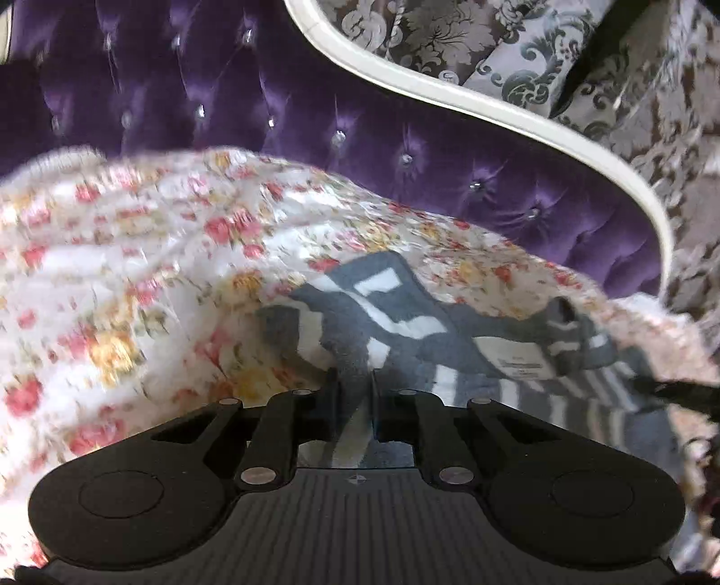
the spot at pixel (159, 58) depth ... 0.28 m
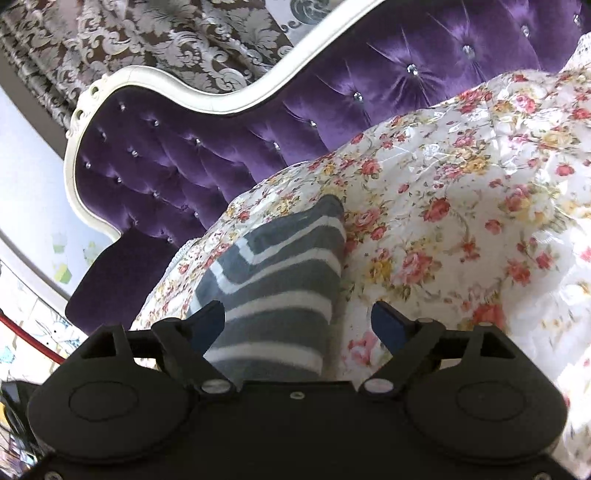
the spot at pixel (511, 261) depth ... 0.13 m
